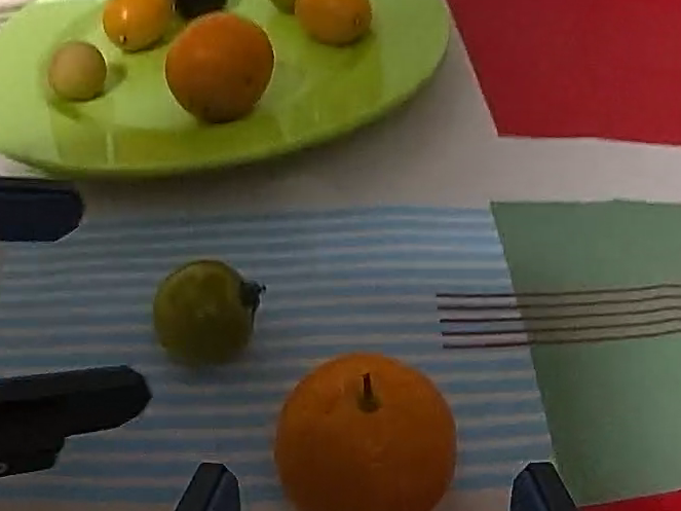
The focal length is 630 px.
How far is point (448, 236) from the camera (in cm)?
20.3
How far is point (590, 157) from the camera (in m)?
0.234
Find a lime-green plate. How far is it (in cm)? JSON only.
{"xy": [324, 94], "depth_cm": 23.3}
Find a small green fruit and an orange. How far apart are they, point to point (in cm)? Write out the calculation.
Small green fruit: at (203, 307), depth: about 15.4 cm
Orange: at (364, 433), depth: about 12.3 cm
Offset across the image: about 4.8 cm
Depth offset = 15.4 - 12.3 = 3.1 cm
Distance = sqrt(offset across the image^2 + depth offset^2) = sqrt(4.8^2 + 3.1^2) = 5.7 cm
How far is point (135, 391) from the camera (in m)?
0.124
